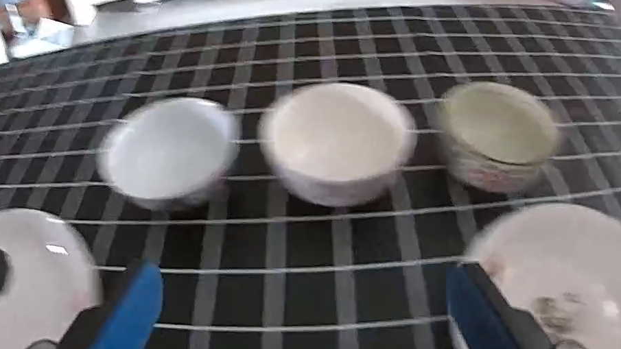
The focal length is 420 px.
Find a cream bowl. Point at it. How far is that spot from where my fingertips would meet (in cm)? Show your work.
Where the fingertips would meet: pixel (308, 266), depth ≈ 12.9 cm
Cream bowl: pixel (335, 142), depth ≈ 36.2 cm
Ahead = object depth - fingertip depth = 36.2 - 12.9 = 23.3 cm
Right of the fingertips ≈ 2.6 cm
Down from the fingertips ≈ -4.4 cm
Distance = √(ahead² + right² + down²) = √(23.3² + 2.6² + (-4.4)²) = 23.9 cm
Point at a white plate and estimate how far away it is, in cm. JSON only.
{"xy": [53, 281], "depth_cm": 28.7}
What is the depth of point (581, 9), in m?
0.582
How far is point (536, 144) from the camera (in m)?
0.307
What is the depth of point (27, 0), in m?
1.526
